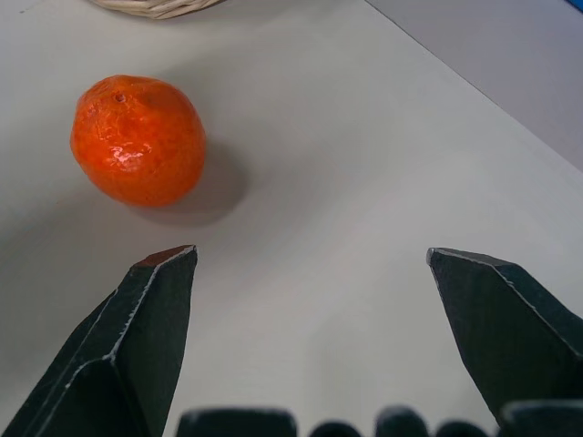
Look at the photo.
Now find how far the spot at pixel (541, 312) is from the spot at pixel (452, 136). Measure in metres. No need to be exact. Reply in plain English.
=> The distance from the spot at pixel (452, 136) to the spot at pixel (541, 312) is 0.23 metres.
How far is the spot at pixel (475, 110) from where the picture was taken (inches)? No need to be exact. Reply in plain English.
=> The range from the camera to the spot at pixel (475, 110) is 11 inches.
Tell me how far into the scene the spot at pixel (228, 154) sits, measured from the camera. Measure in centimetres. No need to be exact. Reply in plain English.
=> The camera is separated from the spot at pixel (228, 154) by 24 centimetres.
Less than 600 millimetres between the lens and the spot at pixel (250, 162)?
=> yes
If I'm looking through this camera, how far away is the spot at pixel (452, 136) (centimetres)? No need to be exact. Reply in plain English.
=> The camera is separated from the spot at pixel (452, 136) by 27 centimetres.
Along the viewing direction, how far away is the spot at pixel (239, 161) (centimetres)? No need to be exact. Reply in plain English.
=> From the viewpoint of this photo, the spot at pixel (239, 161) is 23 centimetres away.
